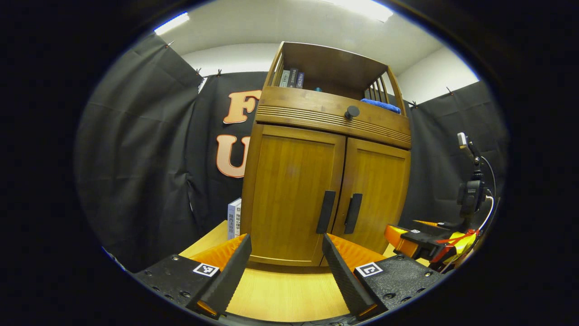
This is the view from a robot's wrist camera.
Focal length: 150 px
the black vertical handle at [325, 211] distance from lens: 36.8 cm.
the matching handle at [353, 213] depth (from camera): 35.9 cm.
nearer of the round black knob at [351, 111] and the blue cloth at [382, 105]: The round black knob.
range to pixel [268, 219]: 37.7 cm.
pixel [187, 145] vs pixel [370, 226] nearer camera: Pixel [370, 226].
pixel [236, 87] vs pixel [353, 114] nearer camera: Pixel [353, 114].
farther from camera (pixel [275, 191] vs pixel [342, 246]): Pixel [275, 191].
